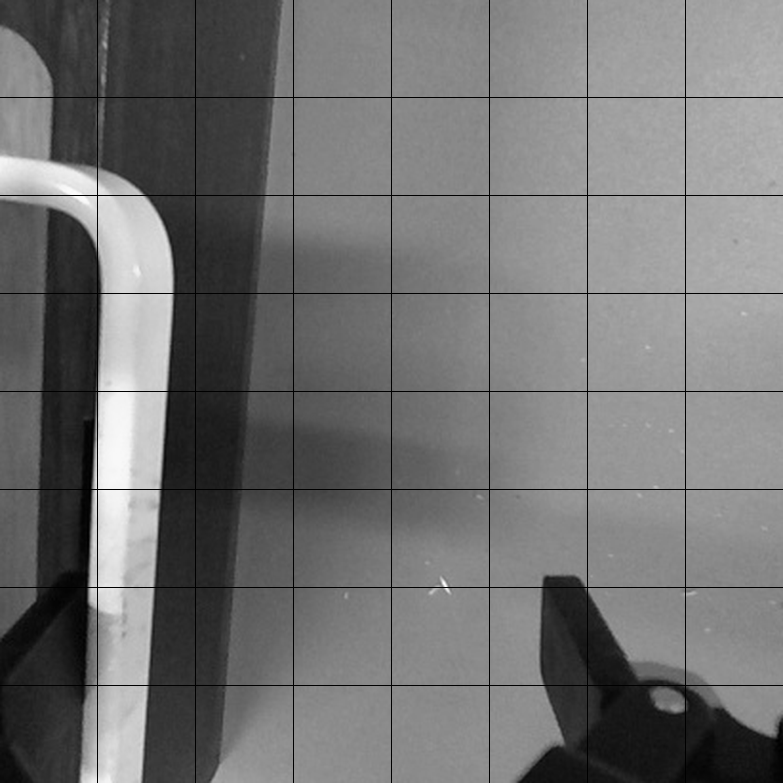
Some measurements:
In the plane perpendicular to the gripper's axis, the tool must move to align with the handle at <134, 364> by 28 mm to the left and 61 mm up.
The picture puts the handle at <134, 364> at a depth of 122 mm.
